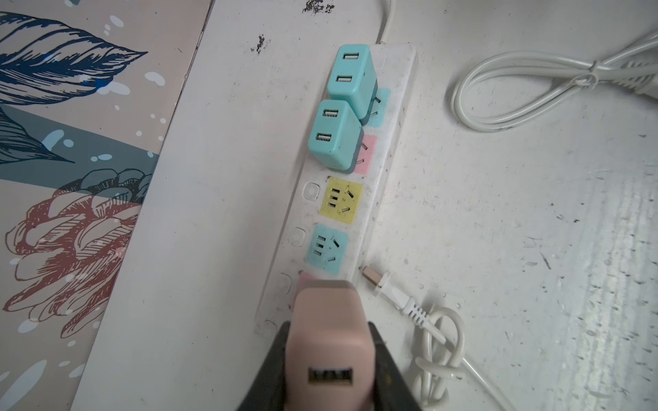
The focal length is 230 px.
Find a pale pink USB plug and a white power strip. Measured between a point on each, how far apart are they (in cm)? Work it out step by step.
Pale pink USB plug: at (330, 346), depth ≈ 6.4 cm
White power strip: at (394, 57), depth ≈ 20.8 cm
Offset across the image ≈ 16.9 cm
Depth offset = 20.8 - 6.4 = 14.4 cm
Straight-line distance = sqrt(offset across the image^2 + depth offset^2) = sqrt(16.9^2 + 14.4^2) = 22.2 cm
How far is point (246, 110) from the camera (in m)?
0.318
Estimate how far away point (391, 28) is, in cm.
24.9
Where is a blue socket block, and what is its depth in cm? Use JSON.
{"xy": [353, 80], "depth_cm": 16.8}
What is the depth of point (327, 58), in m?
0.277
